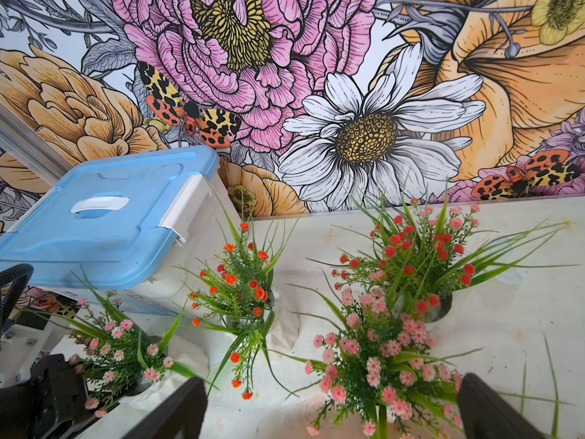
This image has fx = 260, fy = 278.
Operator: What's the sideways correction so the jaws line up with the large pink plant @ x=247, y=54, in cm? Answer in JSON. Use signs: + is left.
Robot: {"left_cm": 11.2}
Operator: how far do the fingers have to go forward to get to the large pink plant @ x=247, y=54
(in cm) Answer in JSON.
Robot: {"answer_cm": 34.8}
